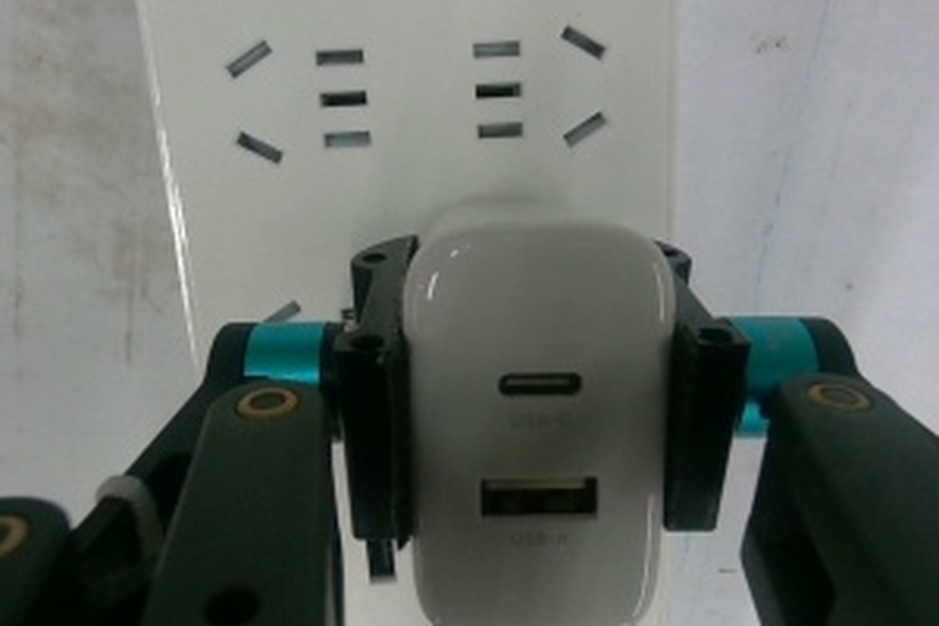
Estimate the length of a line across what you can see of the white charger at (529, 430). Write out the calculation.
Real span: about 3.4 cm
Edge pixels: (414, 430), (665, 430)
Span in the image = 665 - 414 = 251 px
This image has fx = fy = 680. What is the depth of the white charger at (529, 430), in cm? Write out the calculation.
Distance = focal length * real span / span in the image = 680 * 3.4 / 251 = 9.2 cm
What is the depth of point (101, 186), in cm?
13.8
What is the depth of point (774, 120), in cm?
14.4
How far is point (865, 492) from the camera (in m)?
0.063
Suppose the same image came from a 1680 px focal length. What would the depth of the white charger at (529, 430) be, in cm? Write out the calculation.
Distance = focal length * real span / span in the image = 1680 * 3.4 / 251 = 22.8 cm
